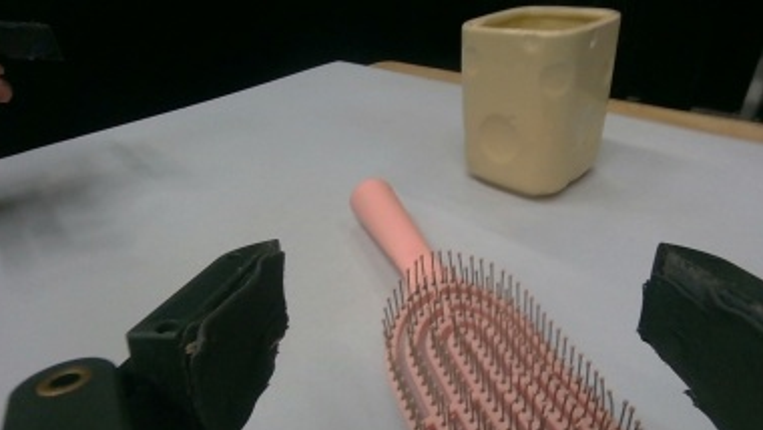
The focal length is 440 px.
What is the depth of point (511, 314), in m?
0.200
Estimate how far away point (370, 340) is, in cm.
21.3
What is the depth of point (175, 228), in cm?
31.4
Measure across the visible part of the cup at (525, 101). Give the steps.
Actual size: about 9.7 cm
Opposite edges: (462, 101), (607, 101)
Apparent size = 607 - 462 = 145 px
